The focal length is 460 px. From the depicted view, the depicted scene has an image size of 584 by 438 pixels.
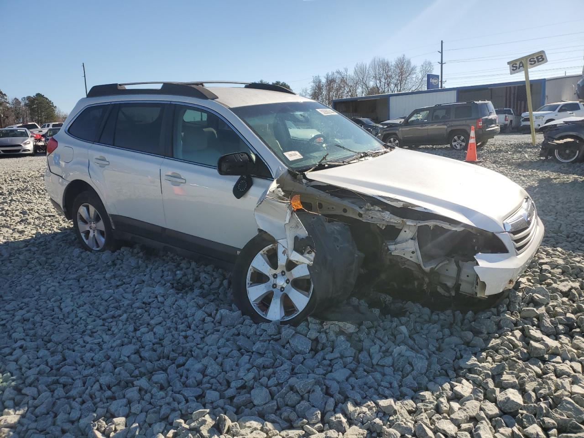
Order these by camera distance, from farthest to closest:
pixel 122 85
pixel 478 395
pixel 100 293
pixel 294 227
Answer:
pixel 122 85
pixel 100 293
pixel 294 227
pixel 478 395

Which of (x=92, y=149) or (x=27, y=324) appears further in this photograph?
(x=92, y=149)

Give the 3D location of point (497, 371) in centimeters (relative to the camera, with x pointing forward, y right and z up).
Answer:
(298, 133, -99)

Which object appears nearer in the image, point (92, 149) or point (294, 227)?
point (294, 227)

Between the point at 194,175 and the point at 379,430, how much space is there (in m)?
2.69

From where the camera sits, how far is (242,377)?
9.62 ft

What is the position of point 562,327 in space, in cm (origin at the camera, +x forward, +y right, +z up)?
(349, 206, -82)

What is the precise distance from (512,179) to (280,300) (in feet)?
27.2

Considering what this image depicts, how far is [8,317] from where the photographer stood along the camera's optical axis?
3988 millimetres

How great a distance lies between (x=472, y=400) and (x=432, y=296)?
1216 mm

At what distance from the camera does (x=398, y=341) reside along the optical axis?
3365 millimetres

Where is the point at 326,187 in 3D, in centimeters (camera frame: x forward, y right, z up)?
(364, 28, 25)

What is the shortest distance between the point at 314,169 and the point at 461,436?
2.21 metres

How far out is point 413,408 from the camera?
2660 millimetres

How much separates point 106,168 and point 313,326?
303cm

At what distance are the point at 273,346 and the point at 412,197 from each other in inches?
57.5

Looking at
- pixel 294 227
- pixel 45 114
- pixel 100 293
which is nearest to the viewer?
pixel 294 227

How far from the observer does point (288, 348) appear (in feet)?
10.6

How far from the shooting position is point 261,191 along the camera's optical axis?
3830mm

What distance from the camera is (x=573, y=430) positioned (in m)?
2.46

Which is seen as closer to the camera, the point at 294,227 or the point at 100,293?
the point at 294,227

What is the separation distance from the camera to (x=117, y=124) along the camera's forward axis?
5094 mm

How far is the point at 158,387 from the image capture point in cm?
288
